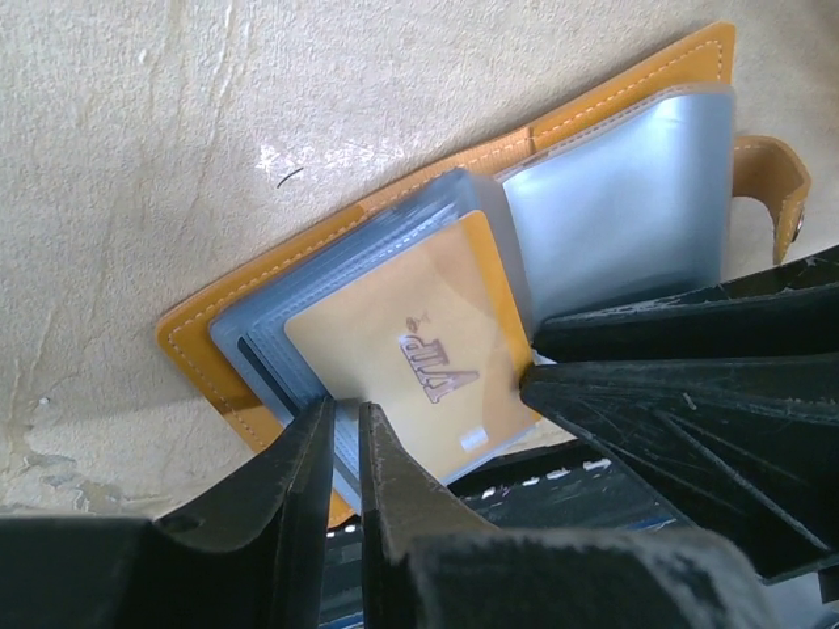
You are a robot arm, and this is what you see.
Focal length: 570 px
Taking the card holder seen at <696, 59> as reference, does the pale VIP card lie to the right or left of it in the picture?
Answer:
left
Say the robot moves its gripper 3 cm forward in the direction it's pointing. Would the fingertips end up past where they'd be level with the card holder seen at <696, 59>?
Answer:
Nope.
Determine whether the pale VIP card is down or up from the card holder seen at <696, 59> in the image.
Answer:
down
